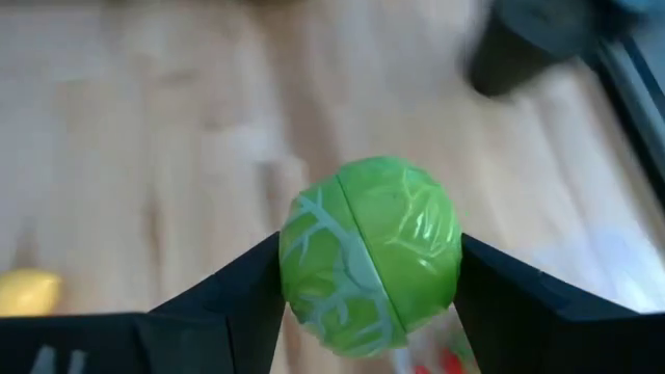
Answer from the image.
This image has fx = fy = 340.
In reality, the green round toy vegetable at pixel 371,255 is 50mm wide.
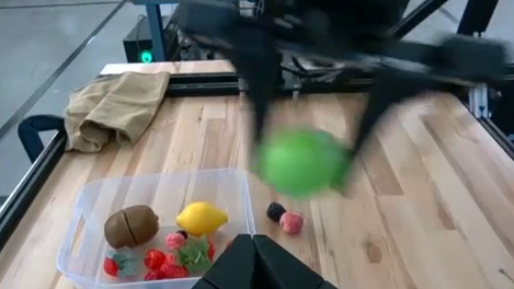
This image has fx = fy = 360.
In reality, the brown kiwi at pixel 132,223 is 67mm wide.
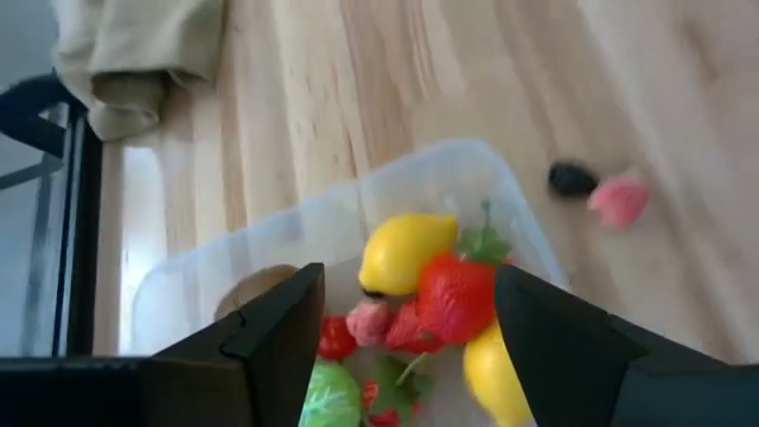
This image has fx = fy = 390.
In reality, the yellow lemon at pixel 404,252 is 32mm wide.
